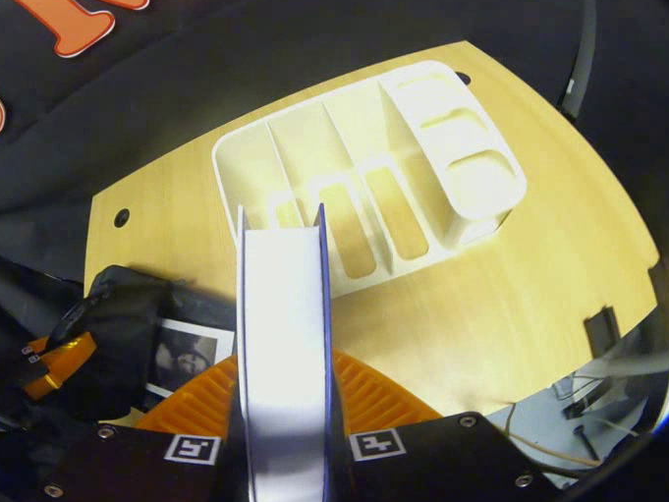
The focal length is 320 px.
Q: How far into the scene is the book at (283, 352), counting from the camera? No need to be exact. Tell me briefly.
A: Relative to the camera, the book at (283, 352) sits at a depth of 0.12 meters.
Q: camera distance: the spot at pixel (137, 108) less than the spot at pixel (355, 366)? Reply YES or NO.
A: NO
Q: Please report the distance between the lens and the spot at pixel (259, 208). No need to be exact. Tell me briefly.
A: The range from the camera to the spot at pixel (259, 208) is 0.51 meters.
